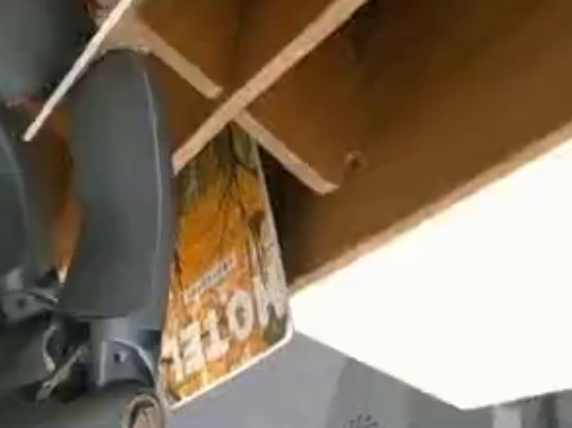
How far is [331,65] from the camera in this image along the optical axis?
0.171m

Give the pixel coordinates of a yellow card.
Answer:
(223, 267)

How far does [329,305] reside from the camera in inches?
18.81

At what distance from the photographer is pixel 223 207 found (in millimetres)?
184

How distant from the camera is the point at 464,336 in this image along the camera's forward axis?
501 millimetres

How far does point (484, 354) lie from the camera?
0.519 meters

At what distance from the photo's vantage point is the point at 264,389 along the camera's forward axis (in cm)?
265.2

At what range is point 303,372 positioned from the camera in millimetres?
2513

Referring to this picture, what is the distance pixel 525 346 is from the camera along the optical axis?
505mm
